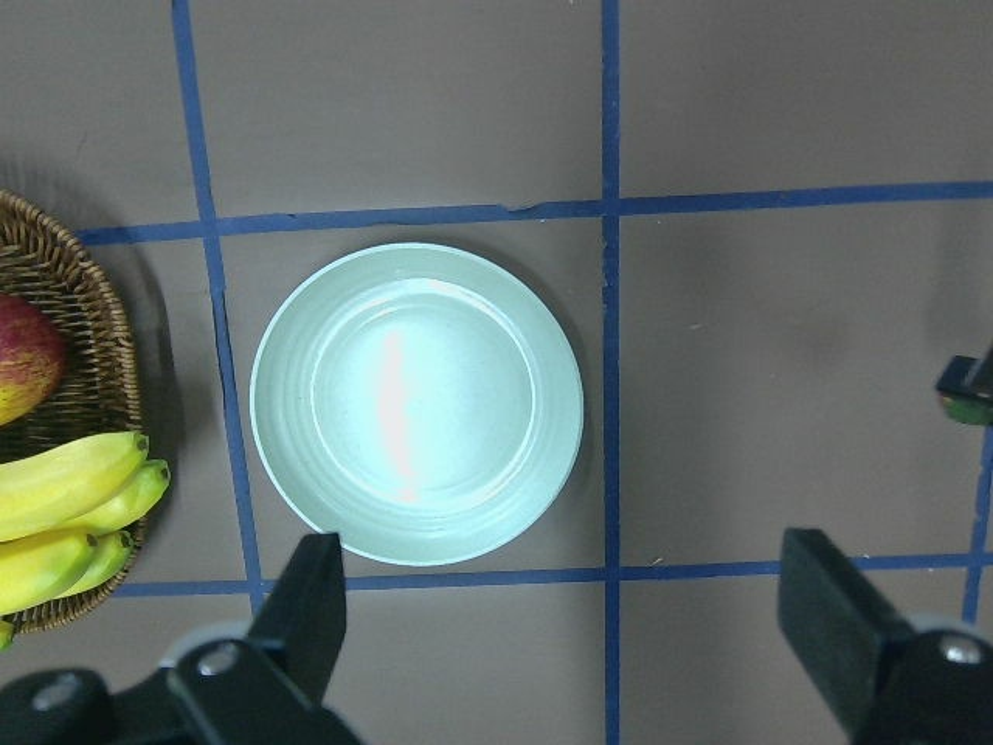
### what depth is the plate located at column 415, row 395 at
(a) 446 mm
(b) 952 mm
a

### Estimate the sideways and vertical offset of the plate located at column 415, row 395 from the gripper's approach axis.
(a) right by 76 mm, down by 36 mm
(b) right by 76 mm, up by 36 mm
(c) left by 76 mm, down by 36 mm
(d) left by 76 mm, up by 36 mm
c

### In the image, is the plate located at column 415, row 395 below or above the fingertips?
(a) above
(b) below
a

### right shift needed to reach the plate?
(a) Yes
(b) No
b

